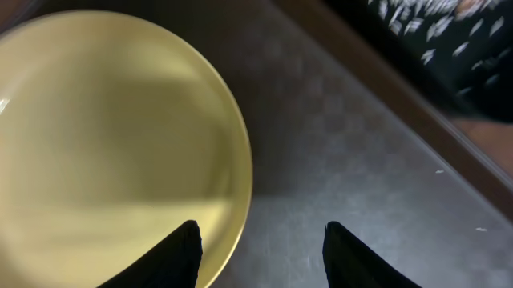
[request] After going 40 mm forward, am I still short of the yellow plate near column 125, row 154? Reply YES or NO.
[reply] YES
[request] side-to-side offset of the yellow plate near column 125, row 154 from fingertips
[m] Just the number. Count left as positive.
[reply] 0.085
